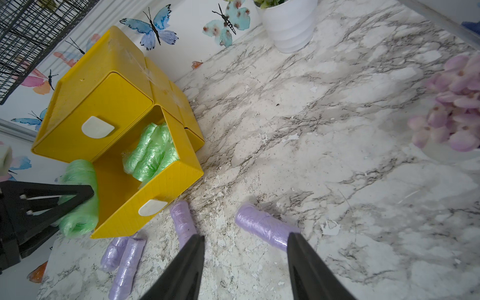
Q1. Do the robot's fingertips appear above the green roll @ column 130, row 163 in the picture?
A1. no

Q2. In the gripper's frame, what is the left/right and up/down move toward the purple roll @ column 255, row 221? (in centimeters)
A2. 2.1 to the right / 12.2 down

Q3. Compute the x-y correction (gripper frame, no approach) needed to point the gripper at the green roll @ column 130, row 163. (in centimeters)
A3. 21.4 to the left / 7.8 down

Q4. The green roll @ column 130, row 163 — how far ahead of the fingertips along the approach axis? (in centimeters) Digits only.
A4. 21.2

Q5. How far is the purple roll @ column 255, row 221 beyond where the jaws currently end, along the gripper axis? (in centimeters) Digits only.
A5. 12.4

